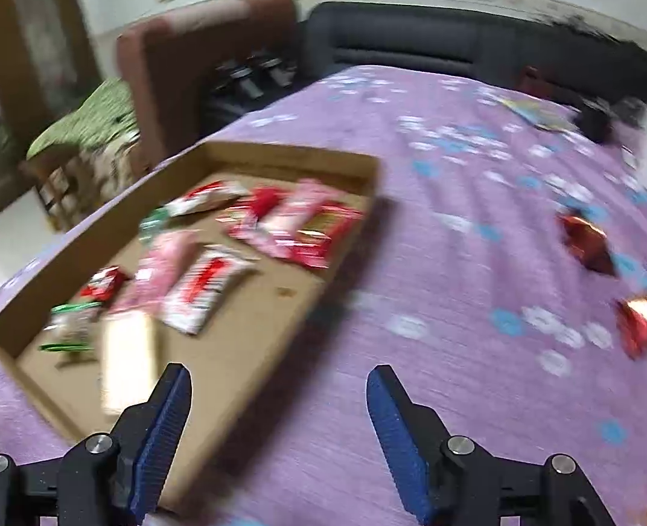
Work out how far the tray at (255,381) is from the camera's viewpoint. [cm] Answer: 16.5 centimetres
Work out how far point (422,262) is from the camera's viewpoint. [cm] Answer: 27.3 centimetres
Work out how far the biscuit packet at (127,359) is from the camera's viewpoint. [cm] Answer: 19.6 centimetres
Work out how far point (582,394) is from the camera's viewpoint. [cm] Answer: 18.0 centimetres
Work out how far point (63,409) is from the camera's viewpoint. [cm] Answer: 18.1 centimetres
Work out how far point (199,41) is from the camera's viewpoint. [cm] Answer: 119.2 centimetres
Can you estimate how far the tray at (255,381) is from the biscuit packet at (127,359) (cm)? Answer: 9.1 centimetres
